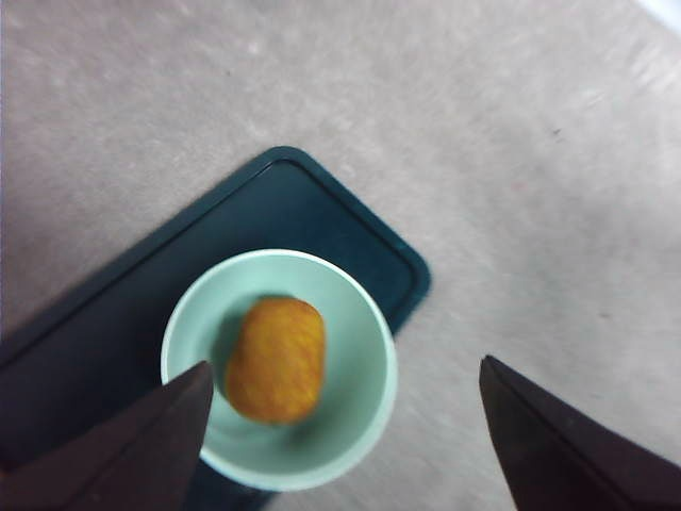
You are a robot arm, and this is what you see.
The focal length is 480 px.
What's the golden oval fruit's width?
(A) 0.053m (B) 0.108m
A
Camera distance of the golden oval fruit?
(A) 1.219m (B) 0.261m (C) 2.632m (D) 0.564m
B
